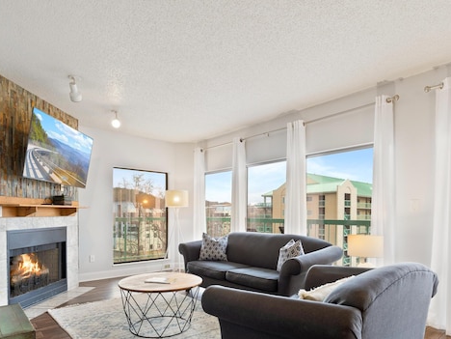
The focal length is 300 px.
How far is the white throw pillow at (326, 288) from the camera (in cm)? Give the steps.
Edge pixels: (298, 291), (354, 276)
Physical size: about 30.9 cm
Apparent size = sqrt((354 - 298)^2 + (291 - 276)^2) = 58 px
Distance from the camera = focal length * physical size / apparent size = 300 * 30.9 / 58 = 159.8 cm
